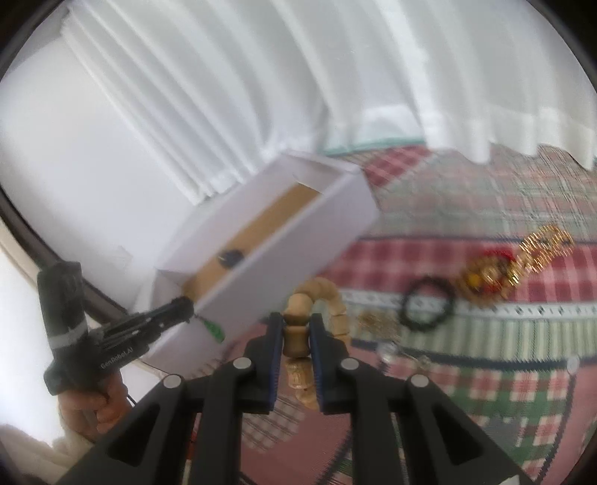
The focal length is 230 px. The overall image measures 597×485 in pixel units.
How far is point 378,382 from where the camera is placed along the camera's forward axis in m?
0.065

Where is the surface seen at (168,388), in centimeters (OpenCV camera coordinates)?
(-4.2, 4.4, 5.9)

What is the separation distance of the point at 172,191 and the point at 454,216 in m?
1.138

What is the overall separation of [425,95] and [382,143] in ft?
0.613

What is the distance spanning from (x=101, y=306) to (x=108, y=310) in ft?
0.121

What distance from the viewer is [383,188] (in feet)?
1.302

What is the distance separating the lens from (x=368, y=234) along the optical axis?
35.0 centimetres

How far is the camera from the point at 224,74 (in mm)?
470

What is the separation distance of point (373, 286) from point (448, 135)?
0.350 m

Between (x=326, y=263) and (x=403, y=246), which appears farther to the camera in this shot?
(x=326, y=263)

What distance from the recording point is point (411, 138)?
43.1cm

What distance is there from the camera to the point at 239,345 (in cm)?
35.1

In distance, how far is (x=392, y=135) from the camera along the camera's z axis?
0.465 m

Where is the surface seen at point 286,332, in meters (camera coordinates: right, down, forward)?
(-0.004, 0.040, 0.116)

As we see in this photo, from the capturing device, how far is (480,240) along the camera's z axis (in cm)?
22.7

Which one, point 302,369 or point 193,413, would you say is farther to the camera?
point 302,369

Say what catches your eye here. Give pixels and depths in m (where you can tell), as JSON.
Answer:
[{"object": "black bead bracelet", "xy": [427, 304]}, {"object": "tan wooden bead bracelet", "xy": [332, 299]}, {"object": "pendant", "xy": [215, 330], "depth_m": 0.332}]

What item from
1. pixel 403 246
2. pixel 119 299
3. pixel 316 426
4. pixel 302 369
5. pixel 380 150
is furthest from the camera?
pixel 119 299
